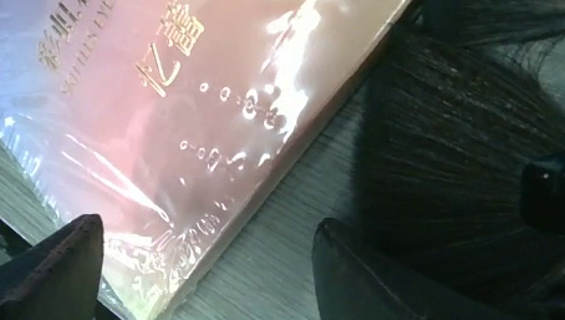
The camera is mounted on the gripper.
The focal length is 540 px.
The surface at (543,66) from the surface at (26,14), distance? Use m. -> Around 0.160 meters.
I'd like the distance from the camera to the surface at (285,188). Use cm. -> That's 15.8 centimeters.
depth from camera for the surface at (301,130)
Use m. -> 0.141 meters.
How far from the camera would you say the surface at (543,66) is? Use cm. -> I'd say 12.2 centimeters.
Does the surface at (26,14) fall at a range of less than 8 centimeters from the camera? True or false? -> false
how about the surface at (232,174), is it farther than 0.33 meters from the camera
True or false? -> false
